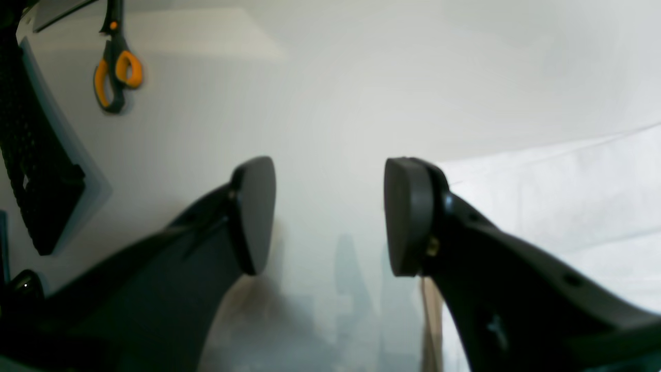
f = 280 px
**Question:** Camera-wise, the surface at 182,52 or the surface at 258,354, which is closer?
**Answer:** surface at 258,354

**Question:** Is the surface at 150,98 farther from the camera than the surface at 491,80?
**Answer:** yep

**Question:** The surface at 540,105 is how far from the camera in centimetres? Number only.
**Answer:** 20.3

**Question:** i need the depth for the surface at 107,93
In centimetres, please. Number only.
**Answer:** 38.6

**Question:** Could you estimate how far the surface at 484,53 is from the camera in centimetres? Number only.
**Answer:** 22.3

